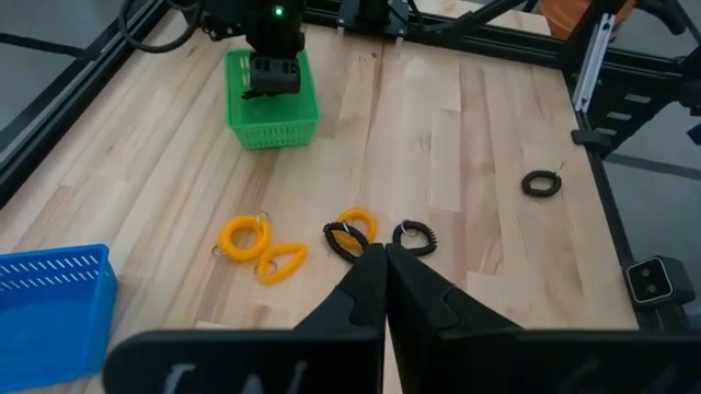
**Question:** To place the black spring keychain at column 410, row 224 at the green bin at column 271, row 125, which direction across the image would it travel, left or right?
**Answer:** left

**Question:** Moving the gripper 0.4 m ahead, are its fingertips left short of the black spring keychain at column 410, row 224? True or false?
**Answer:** false

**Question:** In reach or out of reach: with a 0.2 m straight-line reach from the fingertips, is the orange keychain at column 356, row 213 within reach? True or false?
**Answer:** false

